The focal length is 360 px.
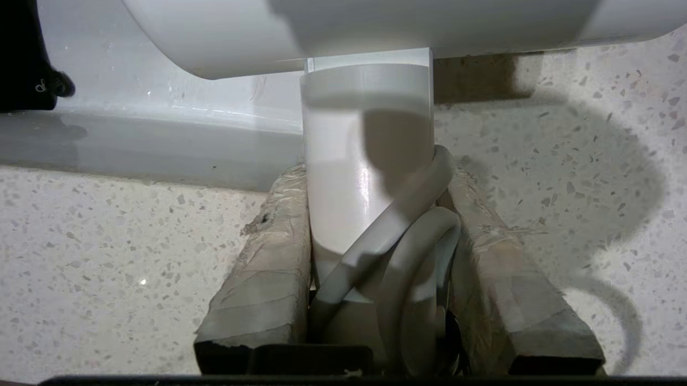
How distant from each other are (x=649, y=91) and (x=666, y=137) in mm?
20

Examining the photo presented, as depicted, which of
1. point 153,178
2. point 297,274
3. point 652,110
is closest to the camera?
point 297,274

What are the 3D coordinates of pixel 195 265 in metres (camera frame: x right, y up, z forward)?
(-0.073, -0.036, 0.175)

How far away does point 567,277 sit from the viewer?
0.157 metres

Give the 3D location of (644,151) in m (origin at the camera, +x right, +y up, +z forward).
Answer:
(0.123, 0.017, 0.142)

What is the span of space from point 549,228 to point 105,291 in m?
0.218

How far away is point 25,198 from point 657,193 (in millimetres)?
290

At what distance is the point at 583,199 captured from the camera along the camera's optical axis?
14.8 centimetres

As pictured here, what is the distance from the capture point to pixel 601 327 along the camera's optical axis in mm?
157

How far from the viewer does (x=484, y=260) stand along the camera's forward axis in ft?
0.257

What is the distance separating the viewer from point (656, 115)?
0.140 meters

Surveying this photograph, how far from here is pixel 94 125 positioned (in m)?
0.268

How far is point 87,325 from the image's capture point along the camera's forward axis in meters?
0.188

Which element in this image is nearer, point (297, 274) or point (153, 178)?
point (297, 274)

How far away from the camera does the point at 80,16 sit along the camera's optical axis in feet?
0.916

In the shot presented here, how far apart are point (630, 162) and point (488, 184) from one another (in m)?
0.057

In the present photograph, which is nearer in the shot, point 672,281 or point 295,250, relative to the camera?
point 295,250
